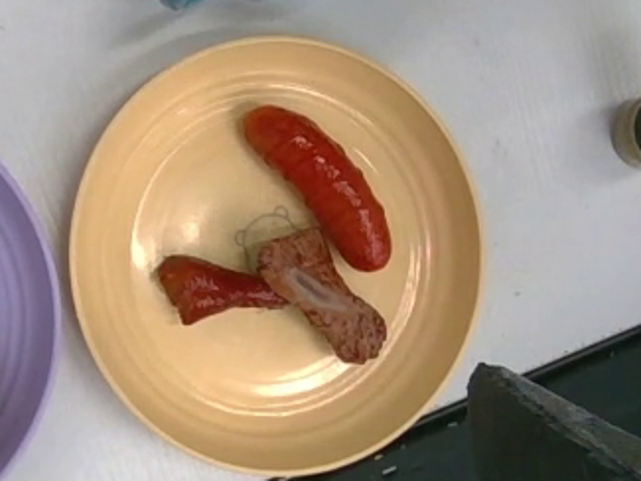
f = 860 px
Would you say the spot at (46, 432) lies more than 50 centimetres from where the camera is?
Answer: no
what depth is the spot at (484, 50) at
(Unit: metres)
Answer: Roughly 0.462 metres from the viewpoint.
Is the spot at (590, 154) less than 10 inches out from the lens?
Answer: no
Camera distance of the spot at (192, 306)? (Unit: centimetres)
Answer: Depth: 37.4 centimetres.
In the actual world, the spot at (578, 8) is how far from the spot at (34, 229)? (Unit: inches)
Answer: 12.4 inches
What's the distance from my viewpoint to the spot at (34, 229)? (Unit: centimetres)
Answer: It's roughly 35.1 centimetres from the lens.
